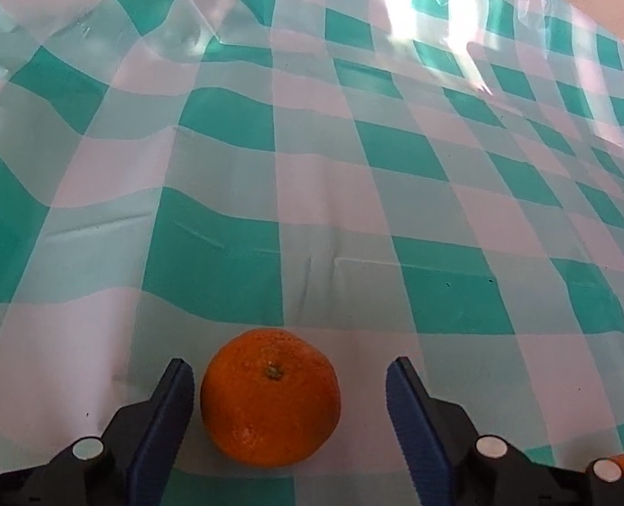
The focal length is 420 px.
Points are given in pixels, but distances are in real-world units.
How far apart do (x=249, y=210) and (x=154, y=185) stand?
0.046 meters

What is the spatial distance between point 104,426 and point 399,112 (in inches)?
11.68

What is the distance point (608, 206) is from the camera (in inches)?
12.93

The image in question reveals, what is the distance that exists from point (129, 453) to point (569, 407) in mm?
187

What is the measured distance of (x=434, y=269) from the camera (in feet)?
0.649

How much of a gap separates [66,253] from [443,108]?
32.1cm

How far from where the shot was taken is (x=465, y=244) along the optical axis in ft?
0.716

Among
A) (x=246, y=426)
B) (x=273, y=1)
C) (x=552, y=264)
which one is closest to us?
(x=246, y=426)

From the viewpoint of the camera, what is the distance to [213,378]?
4.23 inches

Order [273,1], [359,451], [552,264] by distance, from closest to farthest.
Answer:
[359,451], [552,264], [273,1]

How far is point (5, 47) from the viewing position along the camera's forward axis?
0.170 meters

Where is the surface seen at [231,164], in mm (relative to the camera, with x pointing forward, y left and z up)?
(210, 41, 46)

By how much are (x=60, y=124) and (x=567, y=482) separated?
251mm

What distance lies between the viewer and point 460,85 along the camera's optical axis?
410mm

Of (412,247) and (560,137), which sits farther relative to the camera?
(560,137)

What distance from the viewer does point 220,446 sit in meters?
0.104

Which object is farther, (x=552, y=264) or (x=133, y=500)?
(x=552, y=264)

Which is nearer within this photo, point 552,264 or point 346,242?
point 346,242

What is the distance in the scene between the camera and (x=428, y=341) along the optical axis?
0.167 meters

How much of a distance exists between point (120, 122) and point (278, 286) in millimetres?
142

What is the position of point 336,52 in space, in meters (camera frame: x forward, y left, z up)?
(0.371, -0.025, 0.195)

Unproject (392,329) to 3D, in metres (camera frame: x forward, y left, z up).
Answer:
(0.167, -0.033, -0.031)

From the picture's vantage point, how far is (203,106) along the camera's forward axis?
0.766 feet
